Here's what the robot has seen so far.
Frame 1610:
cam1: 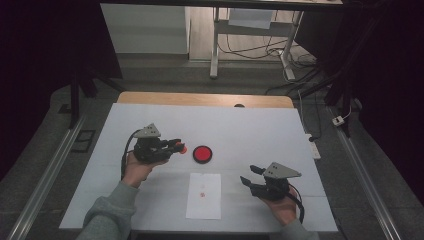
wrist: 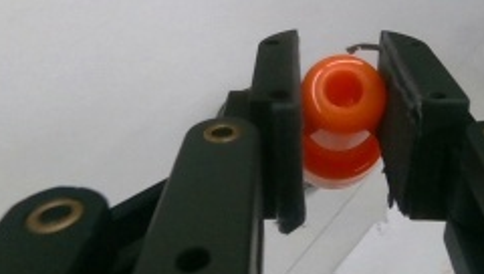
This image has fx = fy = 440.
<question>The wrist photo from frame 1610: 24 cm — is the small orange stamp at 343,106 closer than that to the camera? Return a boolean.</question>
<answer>true</answer>
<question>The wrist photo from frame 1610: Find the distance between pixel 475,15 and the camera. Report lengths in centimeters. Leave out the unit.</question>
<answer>35.0</answer>
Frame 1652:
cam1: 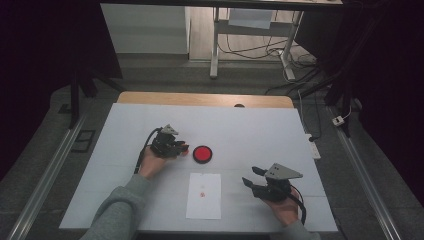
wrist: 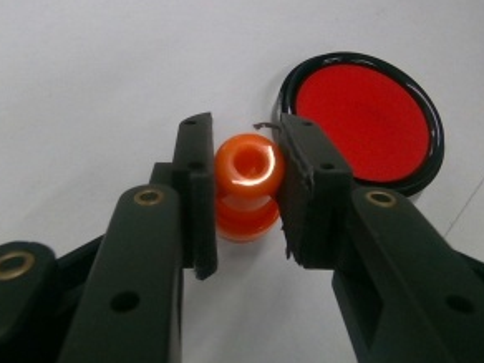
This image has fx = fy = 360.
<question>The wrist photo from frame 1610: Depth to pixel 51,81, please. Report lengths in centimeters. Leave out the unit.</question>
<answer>26.5</answer>
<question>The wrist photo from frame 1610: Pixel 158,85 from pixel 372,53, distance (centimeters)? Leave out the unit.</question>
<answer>15.1</answer>
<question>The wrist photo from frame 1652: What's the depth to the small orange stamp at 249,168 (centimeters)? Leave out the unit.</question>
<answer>10.5</answer>
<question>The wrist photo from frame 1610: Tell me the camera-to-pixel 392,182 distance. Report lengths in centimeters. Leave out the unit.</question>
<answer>9.3</answer>
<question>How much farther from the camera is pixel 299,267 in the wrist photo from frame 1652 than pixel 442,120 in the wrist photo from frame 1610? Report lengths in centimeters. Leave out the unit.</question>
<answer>4.8</answer>
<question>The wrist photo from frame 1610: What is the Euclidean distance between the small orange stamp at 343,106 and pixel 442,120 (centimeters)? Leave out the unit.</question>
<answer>2.8</answer>
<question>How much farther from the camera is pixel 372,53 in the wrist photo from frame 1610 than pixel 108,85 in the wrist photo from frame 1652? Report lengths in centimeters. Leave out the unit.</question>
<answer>16.6</answer>
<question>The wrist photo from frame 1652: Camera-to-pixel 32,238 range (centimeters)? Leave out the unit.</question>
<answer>11.1</answer>
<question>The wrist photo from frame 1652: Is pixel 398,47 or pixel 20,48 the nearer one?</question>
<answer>pixel 20,48</answer>
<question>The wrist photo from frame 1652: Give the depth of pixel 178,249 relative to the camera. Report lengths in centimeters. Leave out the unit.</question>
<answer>6.5</answer>
